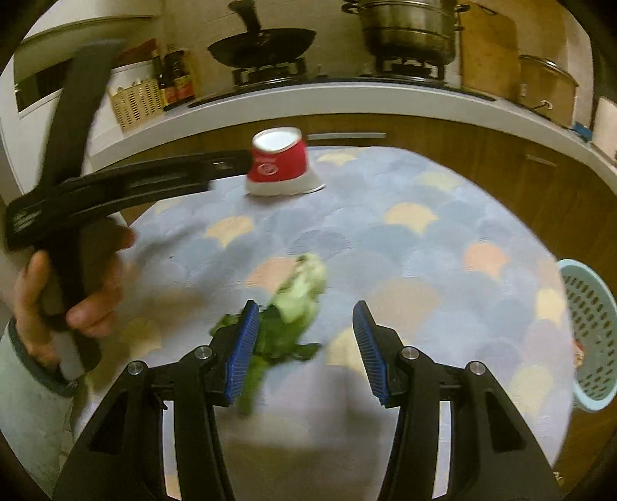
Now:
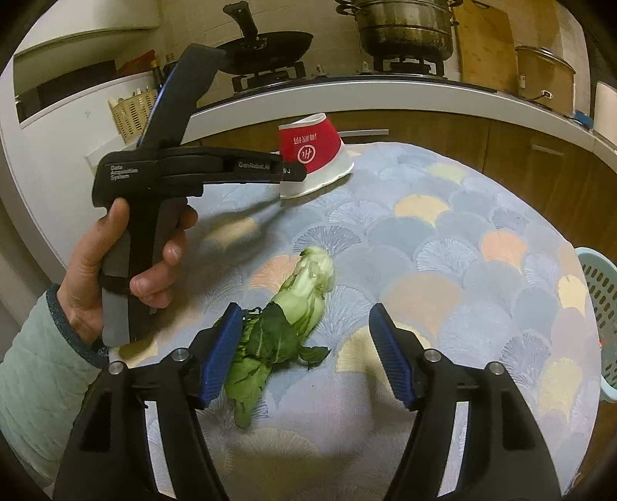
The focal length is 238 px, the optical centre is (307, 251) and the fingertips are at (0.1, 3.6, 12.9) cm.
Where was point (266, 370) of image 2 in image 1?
[265, 364]
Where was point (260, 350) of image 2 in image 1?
[264, 346]
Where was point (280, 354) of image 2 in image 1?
[278, 350]
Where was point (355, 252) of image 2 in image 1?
[344, 257]
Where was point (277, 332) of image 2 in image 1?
[276, 331]
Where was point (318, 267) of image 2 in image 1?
[314, 272]
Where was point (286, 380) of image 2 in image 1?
[282, 372]
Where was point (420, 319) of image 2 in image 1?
[399, 322]
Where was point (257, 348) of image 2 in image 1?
[261, 345]
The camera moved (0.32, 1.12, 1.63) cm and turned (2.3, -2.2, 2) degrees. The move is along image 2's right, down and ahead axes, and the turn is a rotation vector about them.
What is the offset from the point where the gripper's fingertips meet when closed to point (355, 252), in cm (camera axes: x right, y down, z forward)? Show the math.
Match in image 1: (344, 257)
Lens distortion: small
With the camera's turn undone = (344, 257) rotated by (-2.3, 2.2, -2) degrees = (354, 265)
Shift in y = 265 - 252 = 13 px
Pixels from centre = 265 - 251 = 14 px
Depth = (focal length · move down - pixels from centre · move ahead) / shift = (238 · 1.12 - 14 · 1.63) / 13 = (266.56 - 22.82) / 13 = 243.74 / 13 = 18.7 cm
Right of the camera = (x - centre x) · depth / focal length = (355 - 307) · 18.7 / 238 = 3.8 cm
Down from the camera = (y - centre y) · depth / focal length = (252 - 251) · 18.7 / 238 = 0.1 cm
From the fingertips = (right, down, depth) - fingertips = (3.8, 0.1, 18.7) - (0.1, 3.6, 12.9) = (3.7, -3.5, 5.8) cm
Between the fingers? no
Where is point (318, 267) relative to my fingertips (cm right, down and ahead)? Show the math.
Match in image 1: (314, 272)
Lens distortion: small
With the camera's turn undone = (314, 272) rotated by (-2.3, 2.2, -2) degrees = (324, 281)
Shift in y = 281 - 267 = 14 px
Pixels from centre = 281 - 251 = 30 px
Depth = (focal length · move down - pixels from centre · move ahead) / shift = (238 · 1.12 - 30 · 1.63) / 14 = (266.56 - 48.9) / 14 = 217.66 / 14 = 15.5 cm
Right of the camera = (x - centre x) · depth / focal length = (318 - 307) · 15.5 / 238 = 0.7 cm
Down from the camera = (y - centre y) · depth / focal length = (267 - 251) · 15.5 / 238 = 1.0 cm
From the fingertips = (right, down, depth) - fingertips = (0.7, 1.0, 15.5) - (0.1, 3.6, 12.9) = (0.6, -2.6, 2.6) cm
Between the fingers? no
